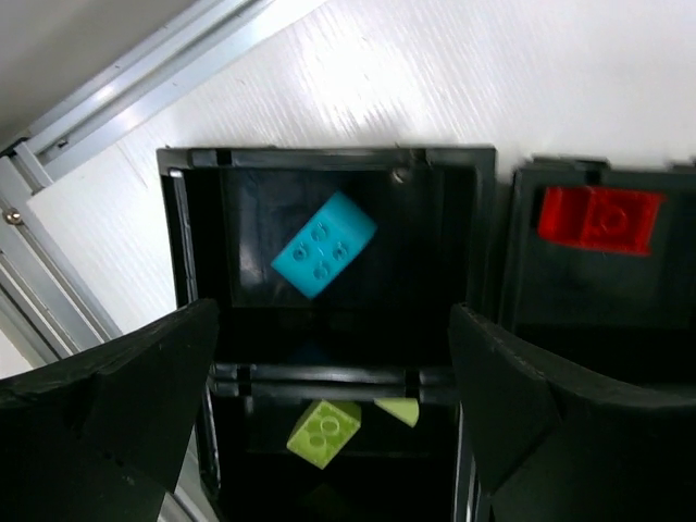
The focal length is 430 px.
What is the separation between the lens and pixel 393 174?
0.270 metres

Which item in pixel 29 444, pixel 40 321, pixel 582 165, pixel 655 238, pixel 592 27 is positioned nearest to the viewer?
pixel 29 444

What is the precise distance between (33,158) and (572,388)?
0.356 m

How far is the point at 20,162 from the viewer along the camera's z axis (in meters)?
0.299

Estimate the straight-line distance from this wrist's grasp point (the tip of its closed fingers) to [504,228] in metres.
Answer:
0.103

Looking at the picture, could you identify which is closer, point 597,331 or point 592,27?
point 592,27

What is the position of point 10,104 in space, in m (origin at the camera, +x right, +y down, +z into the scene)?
(-0.224, -0.106, 0.280)

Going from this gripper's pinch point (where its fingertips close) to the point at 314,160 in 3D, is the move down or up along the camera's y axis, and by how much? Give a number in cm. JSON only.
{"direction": "up", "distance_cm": 6.4}

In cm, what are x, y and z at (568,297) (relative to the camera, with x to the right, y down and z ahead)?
(14.8, 2.2, 28.5)

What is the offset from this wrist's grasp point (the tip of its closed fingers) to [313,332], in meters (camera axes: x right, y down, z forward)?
(-0.015, 0.025, 0.113)

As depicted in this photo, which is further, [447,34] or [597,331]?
[597,331]

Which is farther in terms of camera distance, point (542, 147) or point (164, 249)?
point (164, 249)

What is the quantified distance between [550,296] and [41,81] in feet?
1.209

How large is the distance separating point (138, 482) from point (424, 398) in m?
0.156

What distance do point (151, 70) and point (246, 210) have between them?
0.113 meters

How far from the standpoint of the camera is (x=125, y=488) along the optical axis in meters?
0.090

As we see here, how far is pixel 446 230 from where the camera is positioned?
26.9 cm

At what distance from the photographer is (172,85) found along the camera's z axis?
27.9cm

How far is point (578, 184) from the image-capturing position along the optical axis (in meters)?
0.192

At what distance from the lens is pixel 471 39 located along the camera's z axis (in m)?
0.249

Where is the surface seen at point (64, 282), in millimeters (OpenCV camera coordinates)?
(-215, 13, 320)

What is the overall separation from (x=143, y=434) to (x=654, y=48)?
31.6 centimetres

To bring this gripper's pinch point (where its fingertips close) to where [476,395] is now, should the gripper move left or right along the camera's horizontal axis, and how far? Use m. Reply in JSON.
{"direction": "right", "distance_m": 0.041}

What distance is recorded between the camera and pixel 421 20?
0.247 meters

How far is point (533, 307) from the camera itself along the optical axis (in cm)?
28.8

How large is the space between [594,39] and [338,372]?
0.786 ft

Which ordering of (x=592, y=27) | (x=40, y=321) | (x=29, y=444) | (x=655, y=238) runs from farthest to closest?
(x=40, y=321) → (x=655, y=238) → (x=592, y=27) → (x=29, y=444)
